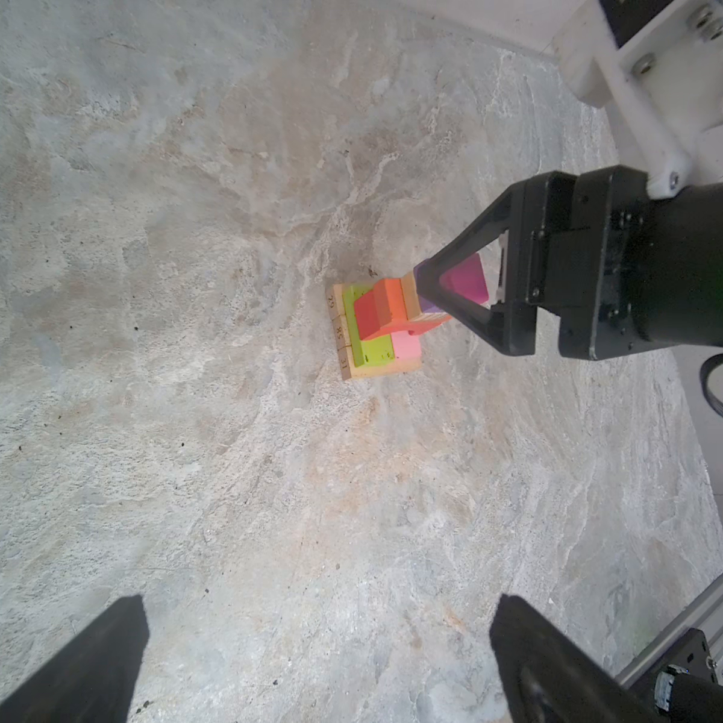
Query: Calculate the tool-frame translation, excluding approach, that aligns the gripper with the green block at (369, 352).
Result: Right: 44 mm, down: 37 mm.
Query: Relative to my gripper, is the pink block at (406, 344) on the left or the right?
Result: Right.
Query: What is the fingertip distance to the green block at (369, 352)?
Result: About 247 mm.
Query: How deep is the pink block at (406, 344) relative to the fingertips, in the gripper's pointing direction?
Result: About 253 mm.
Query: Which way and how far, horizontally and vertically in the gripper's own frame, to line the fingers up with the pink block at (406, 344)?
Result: Right: 76 mm, down: 35 mm.
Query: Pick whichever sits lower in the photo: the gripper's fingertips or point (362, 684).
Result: Point (362, 684).
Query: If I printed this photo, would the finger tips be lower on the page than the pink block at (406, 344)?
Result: Yes.
